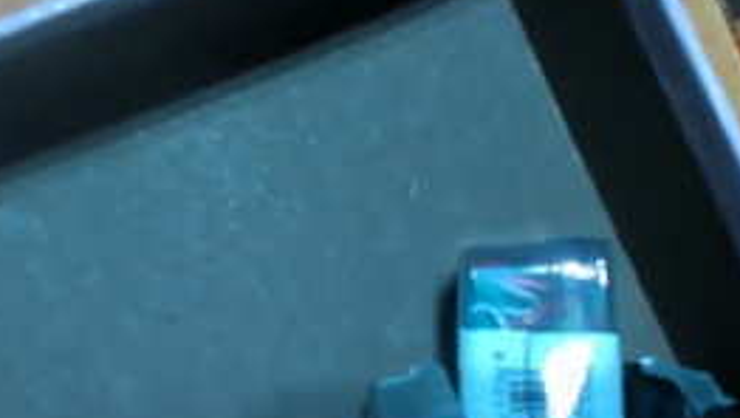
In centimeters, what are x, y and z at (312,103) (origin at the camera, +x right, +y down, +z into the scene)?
(-1.2, -2.1, 25.4)

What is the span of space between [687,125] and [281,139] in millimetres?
84

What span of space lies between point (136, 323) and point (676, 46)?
4.54 inches

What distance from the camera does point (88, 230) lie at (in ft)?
0.810

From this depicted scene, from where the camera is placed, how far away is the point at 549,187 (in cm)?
25.6

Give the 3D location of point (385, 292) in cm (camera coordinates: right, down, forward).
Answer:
(0.3, 1.6, 25.2)

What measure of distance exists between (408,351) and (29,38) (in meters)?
0.103

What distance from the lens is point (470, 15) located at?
25.8cm

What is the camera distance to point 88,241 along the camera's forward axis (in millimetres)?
247

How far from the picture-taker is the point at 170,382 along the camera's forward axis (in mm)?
246

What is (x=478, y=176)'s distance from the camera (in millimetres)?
255

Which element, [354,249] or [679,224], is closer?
[679,224]

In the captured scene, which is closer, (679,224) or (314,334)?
(679,224)

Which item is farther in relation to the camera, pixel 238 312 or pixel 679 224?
pixel 238 312

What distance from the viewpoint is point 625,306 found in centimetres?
25.4

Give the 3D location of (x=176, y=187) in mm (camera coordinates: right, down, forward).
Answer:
(-38, -4, 249)

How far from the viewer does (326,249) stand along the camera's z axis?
0.824 ft

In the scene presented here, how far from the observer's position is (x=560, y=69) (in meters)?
0.254

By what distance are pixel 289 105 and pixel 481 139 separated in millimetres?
39

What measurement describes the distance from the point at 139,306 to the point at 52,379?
0.021 m
